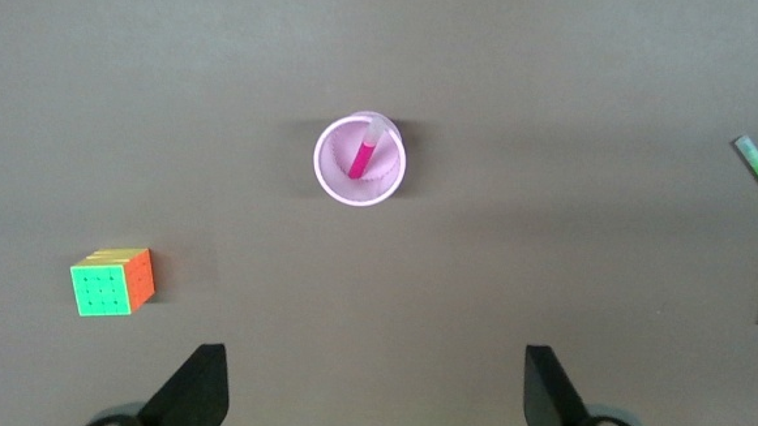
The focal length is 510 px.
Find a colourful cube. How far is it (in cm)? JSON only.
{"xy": [112, 280], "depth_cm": 55.9}
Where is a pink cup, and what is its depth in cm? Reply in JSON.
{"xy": [347, 137], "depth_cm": 57.1}
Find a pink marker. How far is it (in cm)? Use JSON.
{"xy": [376, 127], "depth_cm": 47.7}
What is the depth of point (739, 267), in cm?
62.4
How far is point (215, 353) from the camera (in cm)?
15.3
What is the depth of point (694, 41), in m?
0.565
